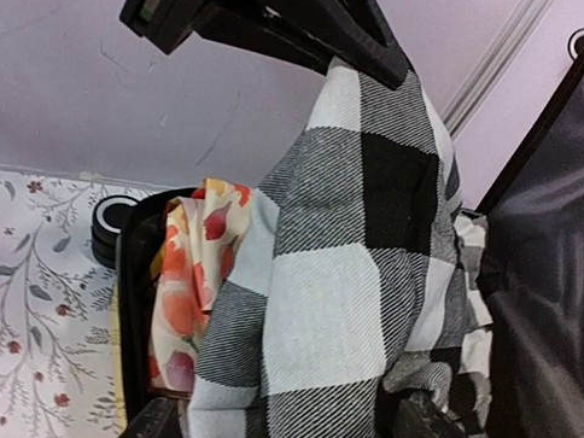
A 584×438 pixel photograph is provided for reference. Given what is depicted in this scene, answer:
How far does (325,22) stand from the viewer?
0.398 ft

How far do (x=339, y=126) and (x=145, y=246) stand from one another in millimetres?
215

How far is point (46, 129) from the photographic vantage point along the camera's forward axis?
0.425m

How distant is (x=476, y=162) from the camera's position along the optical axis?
24.24 inches

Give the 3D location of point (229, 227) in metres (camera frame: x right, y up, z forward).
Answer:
(-0.043, -0.006, 0.280)

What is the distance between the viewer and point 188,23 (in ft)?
0.426

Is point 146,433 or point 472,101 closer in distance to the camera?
point 146,433

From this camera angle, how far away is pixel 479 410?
0.252 metres

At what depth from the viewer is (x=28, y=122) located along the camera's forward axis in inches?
16.11

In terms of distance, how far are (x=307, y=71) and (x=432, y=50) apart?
7.69 inches

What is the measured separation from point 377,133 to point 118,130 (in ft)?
1.392

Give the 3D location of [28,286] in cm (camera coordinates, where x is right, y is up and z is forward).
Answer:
(-22.7, -6.0, 30.3)

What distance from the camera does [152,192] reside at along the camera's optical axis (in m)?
0.477

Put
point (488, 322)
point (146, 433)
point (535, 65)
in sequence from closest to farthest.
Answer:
1. point (146, 433)
2. point (488, 322)
3. point (535, 65)

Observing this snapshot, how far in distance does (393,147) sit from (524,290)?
451 millimetres

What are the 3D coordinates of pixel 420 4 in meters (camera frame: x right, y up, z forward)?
(0.171, 0.281, 0.474)

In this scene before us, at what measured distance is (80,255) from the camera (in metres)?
0.355

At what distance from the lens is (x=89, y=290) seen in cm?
33.5

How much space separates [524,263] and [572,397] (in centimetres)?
18.8

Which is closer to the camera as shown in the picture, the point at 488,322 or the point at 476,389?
the point at 476,389

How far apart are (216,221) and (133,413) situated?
13.6cm

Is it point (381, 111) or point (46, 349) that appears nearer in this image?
point (381, 111)

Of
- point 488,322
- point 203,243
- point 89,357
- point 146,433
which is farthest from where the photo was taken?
point 488,322
